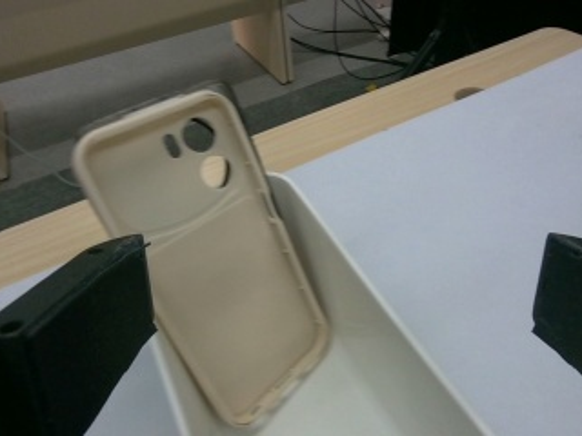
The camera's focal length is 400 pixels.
Prompt: How much is the distance from point (x=479, y=235) to the point at (x=208, y=255)? In cm, please. No need to be exact. Leave out the unit.
Response: 21

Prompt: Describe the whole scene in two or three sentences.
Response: A beige phone case with camera cutouts leans inside a white open container on a table with a pale covering and a light wood edge. Dark gripper fingers show at the left and right edges of the view. Behind the table are a grey floor, some wooden furniture and dark cables.

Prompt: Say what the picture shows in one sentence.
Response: A robot gripper's view of a beige phone case standing tilted in a white container on a table.

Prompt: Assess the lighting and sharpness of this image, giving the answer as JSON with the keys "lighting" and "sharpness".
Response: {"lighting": "dim, fairly even indoor light", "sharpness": "slightly soft and grainy"}

Prompt: closest to cam between the point at (x=208, y=255) and point (x=131, y=53)?
Response: point at (x=208, y=255)

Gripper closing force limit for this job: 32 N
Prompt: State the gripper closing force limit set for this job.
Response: 32 N

